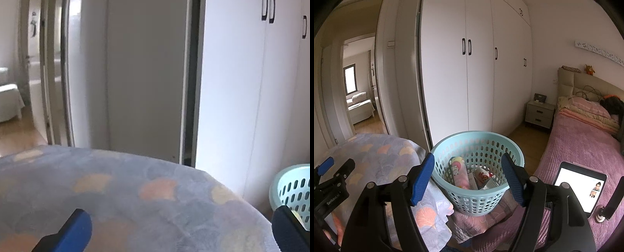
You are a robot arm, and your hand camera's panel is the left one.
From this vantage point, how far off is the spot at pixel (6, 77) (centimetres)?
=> 373
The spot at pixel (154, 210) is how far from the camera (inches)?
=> 10
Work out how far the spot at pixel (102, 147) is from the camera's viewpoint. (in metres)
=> 1.16
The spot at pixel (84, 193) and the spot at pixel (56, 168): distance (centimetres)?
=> 9
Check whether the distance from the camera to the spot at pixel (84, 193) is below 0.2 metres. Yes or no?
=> no
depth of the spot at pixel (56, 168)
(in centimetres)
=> 35
